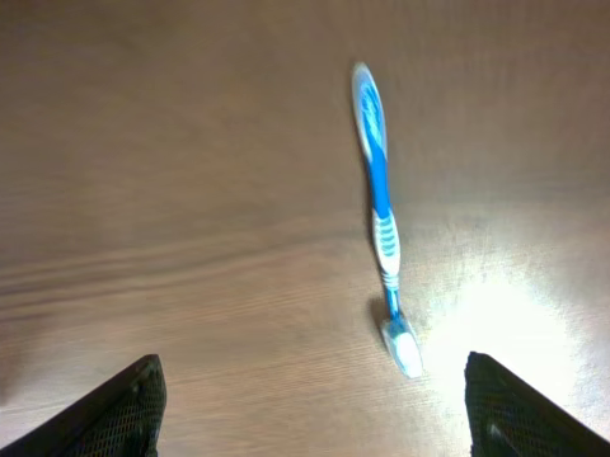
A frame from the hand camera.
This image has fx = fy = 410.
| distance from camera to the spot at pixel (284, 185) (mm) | 258 |
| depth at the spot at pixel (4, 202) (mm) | 258 |
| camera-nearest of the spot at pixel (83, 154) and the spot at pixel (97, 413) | spot at pixel (97, 413) |
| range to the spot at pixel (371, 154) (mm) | 248 |
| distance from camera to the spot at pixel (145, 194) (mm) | 258 |
